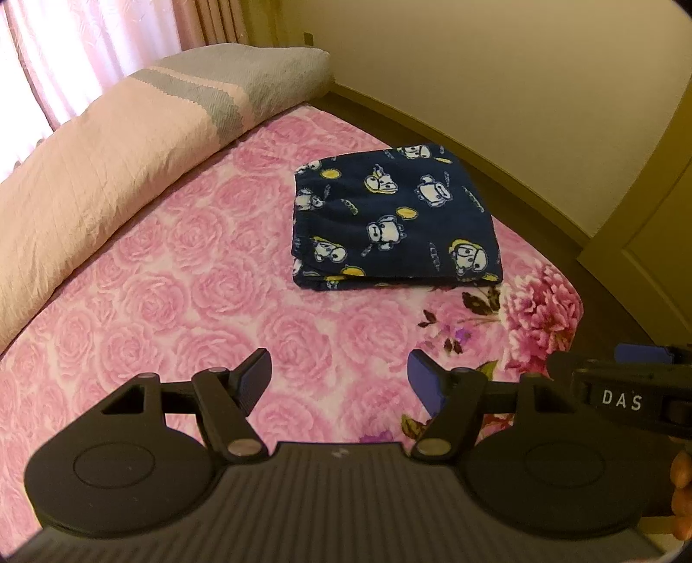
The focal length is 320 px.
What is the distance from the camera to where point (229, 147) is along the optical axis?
0.69 metres

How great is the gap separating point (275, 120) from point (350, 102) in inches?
54.96

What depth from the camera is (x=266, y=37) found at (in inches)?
68.72

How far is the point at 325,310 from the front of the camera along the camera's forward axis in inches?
18.66

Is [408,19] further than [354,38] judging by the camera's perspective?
No

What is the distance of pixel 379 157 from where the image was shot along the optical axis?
21.34 inches

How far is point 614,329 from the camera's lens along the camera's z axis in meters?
0.94

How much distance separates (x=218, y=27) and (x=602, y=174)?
212.2cm

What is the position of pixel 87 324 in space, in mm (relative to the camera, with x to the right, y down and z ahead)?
(-483, 88, 469)

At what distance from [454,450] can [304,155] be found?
674 millimetres

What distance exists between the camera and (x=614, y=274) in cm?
97.3

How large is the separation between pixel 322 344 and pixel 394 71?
1597 mm

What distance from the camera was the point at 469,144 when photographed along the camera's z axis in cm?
142.7

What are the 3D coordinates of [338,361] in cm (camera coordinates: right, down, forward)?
(-0.4, 11.4, 43.2)

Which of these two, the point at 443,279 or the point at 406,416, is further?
the point at 443,279

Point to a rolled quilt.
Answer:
(87, 173)

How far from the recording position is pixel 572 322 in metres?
0.44

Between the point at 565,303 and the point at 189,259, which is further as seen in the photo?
the point at 189,259
